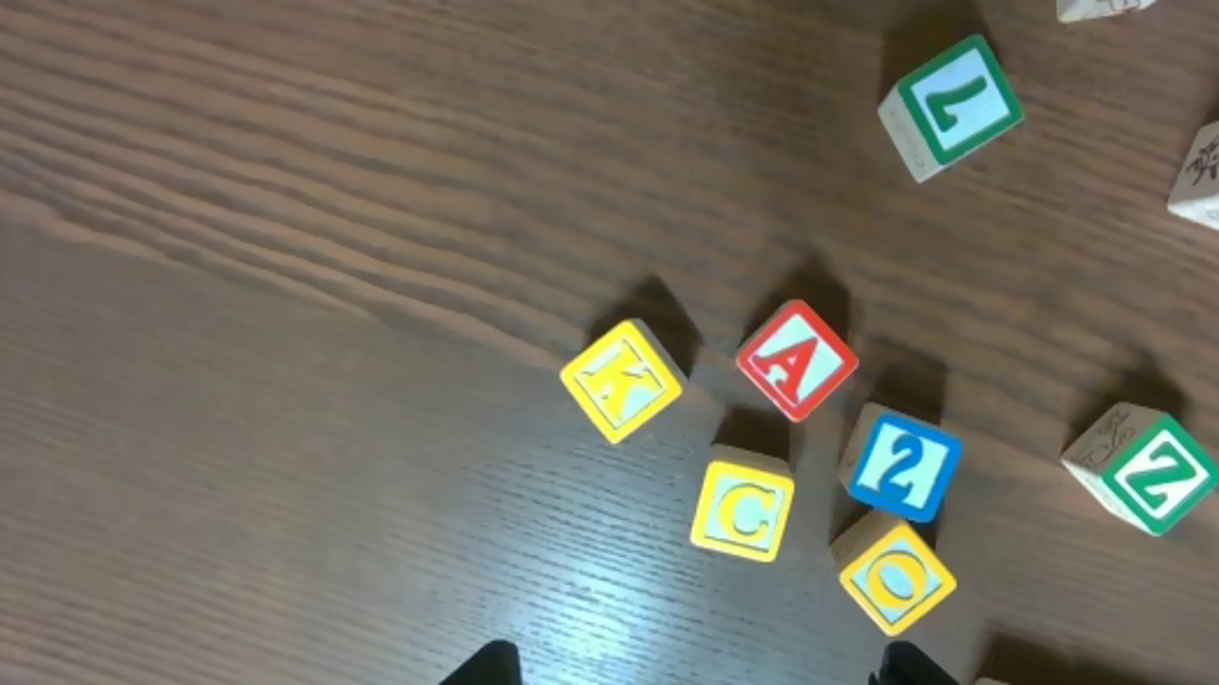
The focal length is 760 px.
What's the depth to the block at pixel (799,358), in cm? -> About 24 cm
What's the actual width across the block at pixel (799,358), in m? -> About 0.03 m
